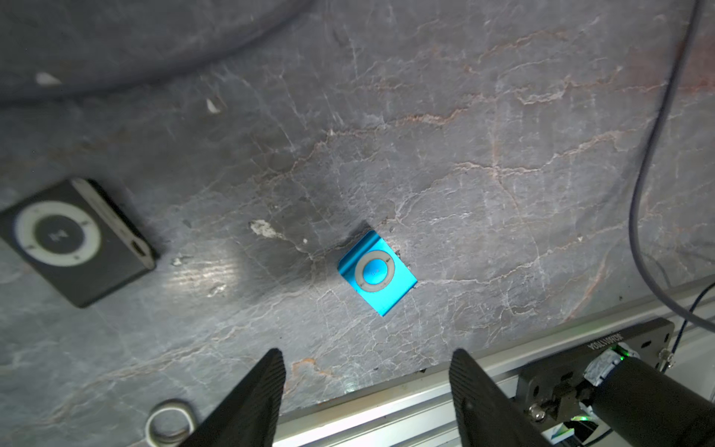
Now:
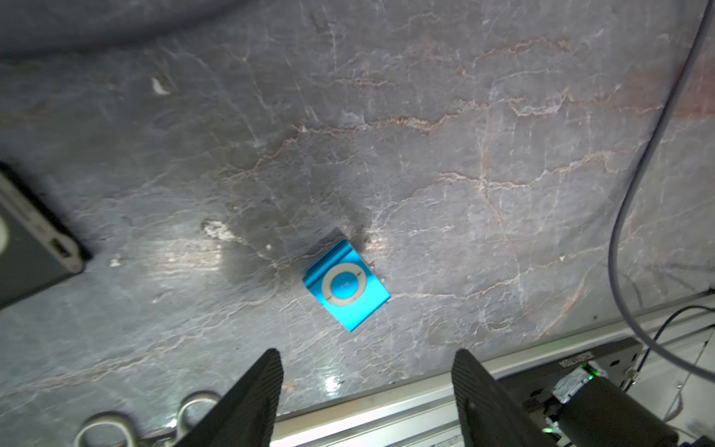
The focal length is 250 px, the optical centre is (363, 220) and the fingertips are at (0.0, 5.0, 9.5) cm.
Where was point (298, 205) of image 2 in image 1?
[330, 201]
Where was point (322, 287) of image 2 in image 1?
[355, 274]
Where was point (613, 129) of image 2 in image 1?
[619, 109]
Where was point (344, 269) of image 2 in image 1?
[374, 256]
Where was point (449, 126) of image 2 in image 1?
[460, 119]
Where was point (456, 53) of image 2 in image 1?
[462, 52]
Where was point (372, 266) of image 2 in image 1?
[398, 254]
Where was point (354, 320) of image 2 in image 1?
[385, 305]
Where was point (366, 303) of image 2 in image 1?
[395, 288]
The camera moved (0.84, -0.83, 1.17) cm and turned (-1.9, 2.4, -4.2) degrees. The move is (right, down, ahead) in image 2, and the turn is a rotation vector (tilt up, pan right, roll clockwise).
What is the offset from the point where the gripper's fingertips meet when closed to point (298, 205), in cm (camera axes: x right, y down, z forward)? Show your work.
Same point in image 1: (330, 201)
Lens distortion: small
With the camera's turn undone = (330, 201) rotated by (1.9, -2.4, 4.2) degrees = (321, 190)
Parallax in x = 321 − 298 = 23 px
Pixels from centre = 321 − 363 = -42 px
Depth = (focal length × move right − pixels from centre × move ahead) ÷ parallax = (250 × 0.84 − (-42) × 1.17) ÷ 23 = (210 − (-49.14)) ÷ 23 = 259.14 ÷ 23 = 11.3 cm
Right of the camera = (x − centre x) × depth ÷ focal length = (298 − 363) × 11.3 ÷ 250 = -2.9 cm
Down from the camera = (y − centre y) × depth ÷ focal length = (205 − 220) × 11.3 ÷ 250 = -0.7 cm
Offset = (right, down, depth) − fingertips = (-2.9, -0.7, 11.3) − (0.0, 5.0, 9.5) = (-2.9, -5.7, 1.8) cm
If I closed now, would that point be between the fingertips? no
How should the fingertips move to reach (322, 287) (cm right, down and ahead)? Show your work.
Same point in image 1: (355, 274)
Lens distortion: small
With the camera's turn undone = (355, 274) rotated by (1.9, -2.4, 4.2) degrees = (341, 264)
Parallax in y = 264 − 287 = -23 px
Pixels from centre = 264 − 220 = 44 px
Depth = (focal length × move down − pixels from centre × move ahead) ÷ parallax = (250 × (-0.83) − 44 × 1.17) ÷ (-23) = (-207.5 − 51.48) ÷ (-23) = -258.98 ÷ (-23) = 11.3 cm
Right of the camera ≈ -1.8 cm
Down from the camera ≈ 2.8 cm
Offset = (right, down, depth) − fingertips = (-1.8, 2.8, 11.3) − (0.0, 5.0, 9.5) = (-1.8, -2.2, 1.8) cm
If I closed now, would that point be between the fingertips? no
